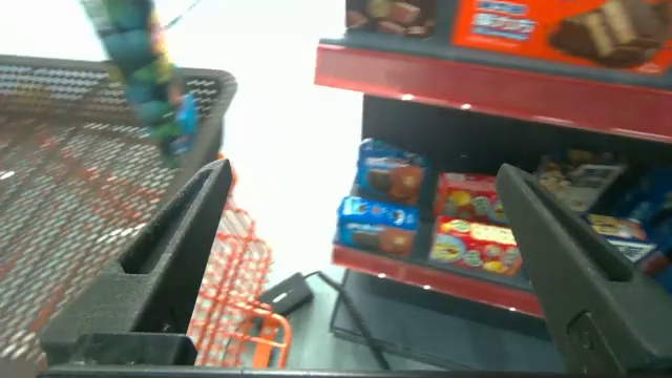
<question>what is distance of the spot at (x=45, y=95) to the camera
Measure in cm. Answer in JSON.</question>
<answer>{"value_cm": 45.4}</answer>
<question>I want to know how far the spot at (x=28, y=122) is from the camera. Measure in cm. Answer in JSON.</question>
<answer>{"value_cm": 47.7}</answer>
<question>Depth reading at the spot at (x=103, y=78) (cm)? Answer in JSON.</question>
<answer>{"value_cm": 43.2}</answer>
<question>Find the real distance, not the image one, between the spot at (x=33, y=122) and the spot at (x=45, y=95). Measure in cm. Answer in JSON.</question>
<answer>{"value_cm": 5.4}</answer>
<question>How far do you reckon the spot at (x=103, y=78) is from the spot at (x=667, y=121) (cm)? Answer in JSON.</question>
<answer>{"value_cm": 56.7}</answer>
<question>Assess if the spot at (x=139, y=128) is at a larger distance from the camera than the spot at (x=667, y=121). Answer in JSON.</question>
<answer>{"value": true}</answer>
